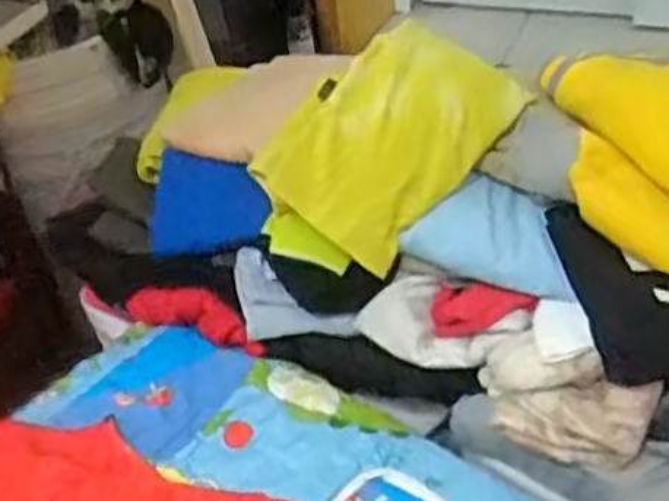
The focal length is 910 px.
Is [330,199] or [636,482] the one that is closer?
[636,482]

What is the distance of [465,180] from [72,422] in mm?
376

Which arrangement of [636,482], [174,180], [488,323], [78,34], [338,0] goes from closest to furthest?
[636,482] → [488,323] → [174,180] → [78,34] → [338,0]

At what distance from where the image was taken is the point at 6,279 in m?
1.092

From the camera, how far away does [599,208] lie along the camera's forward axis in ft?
2.314

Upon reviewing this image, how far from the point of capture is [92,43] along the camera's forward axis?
1.085 m

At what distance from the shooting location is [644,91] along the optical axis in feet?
2.379

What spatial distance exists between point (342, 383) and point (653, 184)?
1.022ft

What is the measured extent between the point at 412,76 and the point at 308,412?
11.81 inches

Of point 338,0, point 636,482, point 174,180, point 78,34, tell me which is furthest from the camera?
point 338,0

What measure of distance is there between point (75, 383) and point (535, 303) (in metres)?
0.397

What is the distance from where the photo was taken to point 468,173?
759 millimetres

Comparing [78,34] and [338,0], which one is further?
[338,0]

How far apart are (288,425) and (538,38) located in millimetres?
1451

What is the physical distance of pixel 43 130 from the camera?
1084mm

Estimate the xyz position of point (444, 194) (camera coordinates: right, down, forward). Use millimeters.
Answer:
(91, -46, 751)

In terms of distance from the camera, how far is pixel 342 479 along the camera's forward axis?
26.69 inches

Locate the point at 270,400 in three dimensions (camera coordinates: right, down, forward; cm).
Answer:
(-5.1, 12.2, 74.2)

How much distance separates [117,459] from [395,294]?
261 mm

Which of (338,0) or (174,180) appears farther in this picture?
(338,0)

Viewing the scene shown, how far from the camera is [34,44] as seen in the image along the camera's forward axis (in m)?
1.042

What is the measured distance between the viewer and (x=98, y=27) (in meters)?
1.083

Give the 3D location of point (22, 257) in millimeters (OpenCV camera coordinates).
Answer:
(-371, 9, 1090)
